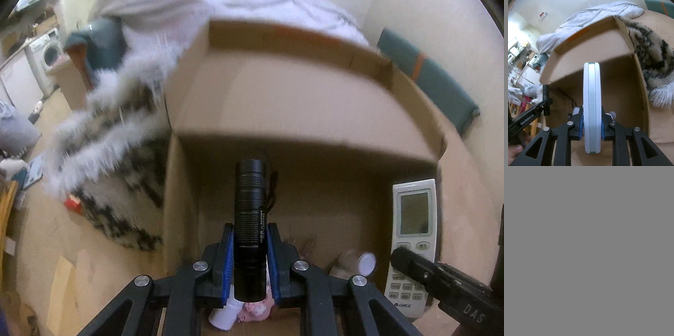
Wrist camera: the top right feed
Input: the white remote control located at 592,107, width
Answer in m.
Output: Somewhere near 0.022 metres.
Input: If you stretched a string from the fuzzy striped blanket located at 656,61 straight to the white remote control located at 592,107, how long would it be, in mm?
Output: Just about 219 millimetres.
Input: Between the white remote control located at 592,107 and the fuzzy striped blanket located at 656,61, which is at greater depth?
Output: It would be the fuzzy striped blanket.
